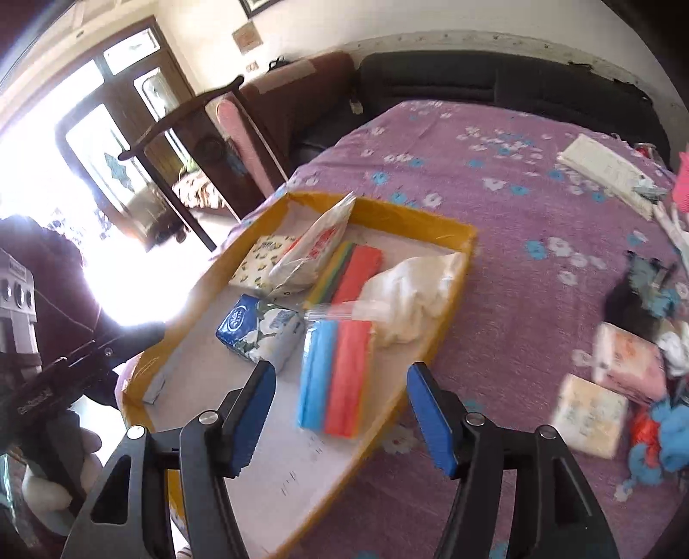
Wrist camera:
<question>The bed at pixel (495, 215) closer than the white cloth at pixel (409, 293)? Write 1 for yes and 0 for no.</question>
<answer>0</answer>
<question>How much distance separates the camera from point (451, 234)? (Unit: centimeters) No need to be exact.</question>
<answer>21</answer>
<question>From where this photo was taken, how far away is point (138, 412)? (Unit: centimeters) No need to be exact.</question>
<answer>20</answer>
<question>Does point (516, 252) lie farther from the camera than point (454, 388)? Write 1 for yes and 0 for no.</question>
<answer>1</answer>
<question>Point (252, 131) is further than point (401, 213) by how much? (Unit: centimeters) No need to be exact.</question>
<answer>78</answer>
<question>How far off is point (489, 158) from whoever took this picture? (Unit: centimeters) No need to be exact.</question>
<answer>31</answer>
<question>Next, the distance between the white cloth at pixel (409, 293) and the bed at pixel (495, 215). (Unit: centimeters) No need to be exact.</question>
<answer>16</answer>
